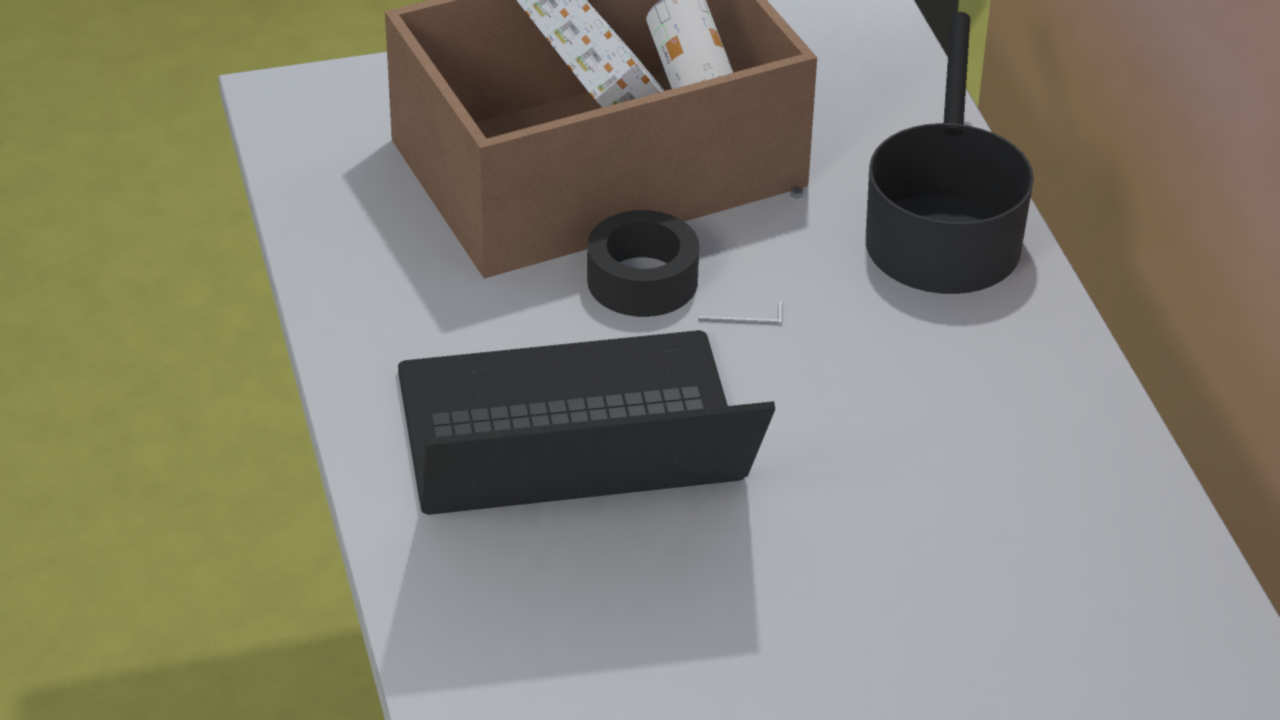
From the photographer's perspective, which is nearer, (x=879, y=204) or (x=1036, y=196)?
(x=879, y=204)

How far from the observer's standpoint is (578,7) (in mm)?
2979

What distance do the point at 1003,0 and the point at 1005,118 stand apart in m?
0.149

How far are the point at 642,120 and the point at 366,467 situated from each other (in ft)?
1.543

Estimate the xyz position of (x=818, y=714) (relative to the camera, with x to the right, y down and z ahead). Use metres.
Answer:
(0.157, 0.312, 2.504)

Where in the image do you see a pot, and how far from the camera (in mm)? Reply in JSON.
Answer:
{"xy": [948, 191], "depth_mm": 3052}

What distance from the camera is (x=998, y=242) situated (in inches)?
114.42

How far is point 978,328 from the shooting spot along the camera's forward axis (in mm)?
2897

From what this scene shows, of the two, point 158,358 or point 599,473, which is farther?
point 158,358

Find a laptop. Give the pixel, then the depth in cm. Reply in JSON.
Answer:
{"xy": [581, 446], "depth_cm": 255.9}

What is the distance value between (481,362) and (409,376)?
74mm

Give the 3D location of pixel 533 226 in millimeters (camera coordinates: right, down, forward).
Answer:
(-110, -138, 2928)

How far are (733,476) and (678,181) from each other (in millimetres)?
404

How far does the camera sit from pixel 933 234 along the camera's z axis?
113.61 inches

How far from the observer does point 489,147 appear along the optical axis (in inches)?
111.62

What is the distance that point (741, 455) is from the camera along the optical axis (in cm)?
265.2

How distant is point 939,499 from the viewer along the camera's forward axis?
2.709 m

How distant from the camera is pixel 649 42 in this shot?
3178mm
